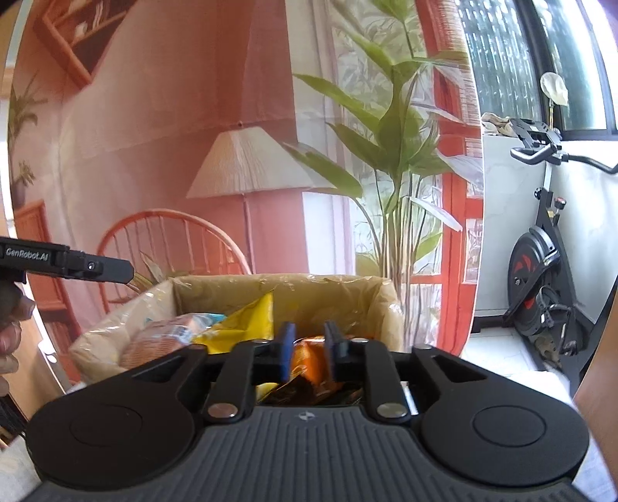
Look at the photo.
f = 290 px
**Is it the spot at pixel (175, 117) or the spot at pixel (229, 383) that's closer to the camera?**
The spot at pixel (229, 383) is closer.

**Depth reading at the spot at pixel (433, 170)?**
I'd say 19.8 inches.

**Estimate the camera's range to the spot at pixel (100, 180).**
The depth is 19.4 inches.

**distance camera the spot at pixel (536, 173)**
Depth: 43.6 inches.

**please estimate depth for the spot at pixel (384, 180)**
Looks like 20.1 inches.

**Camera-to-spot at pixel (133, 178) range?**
Maybe 19.5 inches.

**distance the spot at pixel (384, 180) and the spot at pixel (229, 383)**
Close to 19.9 inches.

